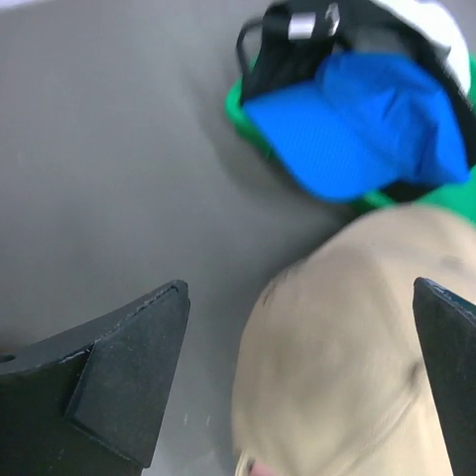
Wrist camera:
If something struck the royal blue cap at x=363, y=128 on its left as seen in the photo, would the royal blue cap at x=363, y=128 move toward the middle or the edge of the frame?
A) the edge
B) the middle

A) the edge

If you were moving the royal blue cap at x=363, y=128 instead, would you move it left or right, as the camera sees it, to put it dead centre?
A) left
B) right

A) left

